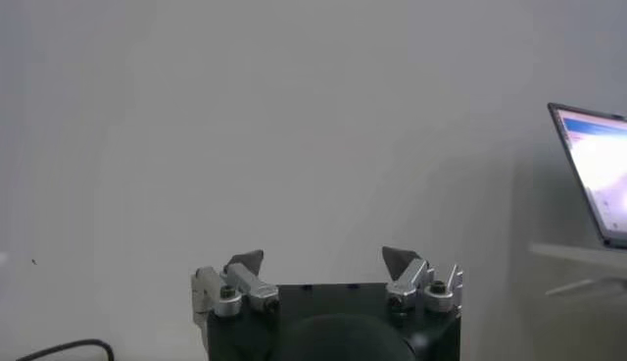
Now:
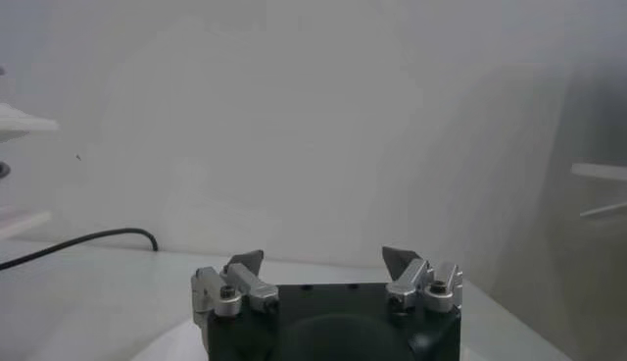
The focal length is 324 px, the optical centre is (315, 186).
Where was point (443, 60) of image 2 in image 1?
[400, 156]
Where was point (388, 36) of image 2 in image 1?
[349, 137]
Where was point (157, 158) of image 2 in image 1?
[123, 261]
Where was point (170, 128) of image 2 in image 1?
[139, 230]
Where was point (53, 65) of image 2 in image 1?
[24, 173]
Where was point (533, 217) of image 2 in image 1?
[504, 299]
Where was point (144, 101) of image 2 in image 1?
[114, 204]
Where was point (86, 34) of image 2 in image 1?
[62, 144]
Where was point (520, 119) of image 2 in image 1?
[477, 205]
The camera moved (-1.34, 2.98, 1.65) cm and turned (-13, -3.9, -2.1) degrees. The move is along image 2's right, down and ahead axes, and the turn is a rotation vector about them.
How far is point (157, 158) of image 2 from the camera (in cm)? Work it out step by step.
Match in image 1: (123, 261)
Lens distortion: small
Without the rotation = (123, 261) rotated by (13, 3.9, 2.1) degrees = (155, 179)
Shift in y = 179 − 158 = 21 px
Pixels from centre = 179 − 186 = -7 px
Depth = (focal length × move down − pixels from centre × move ahead) ÷ shift = (324 × 2.98 − (-7) × 1.65) ÷ 21 = (965.52 − (-11.55)) ÷ 21 = 977.07 ÷ 21 = 46.5 cm
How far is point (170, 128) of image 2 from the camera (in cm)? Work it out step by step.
Match in image 1: (139, 230)
Lens distortion: small
Without the rotation = (139, 230) rotated by (13, 3.9, 2.1) degrees = (167, 150)
Shift in y = 150 − 128 = 22 px
Pixels from centre = 150 − 186 = -36 px
Depth = (focal length × move down − pixels from centre × move ahead) ÷ shift = (324 × 2.98 − (-36) × 1.65) ÷ 22 = (965.52 − (-59.4)) ÷ 22 = 1024.92 ÷ 22 = 46.6 cm
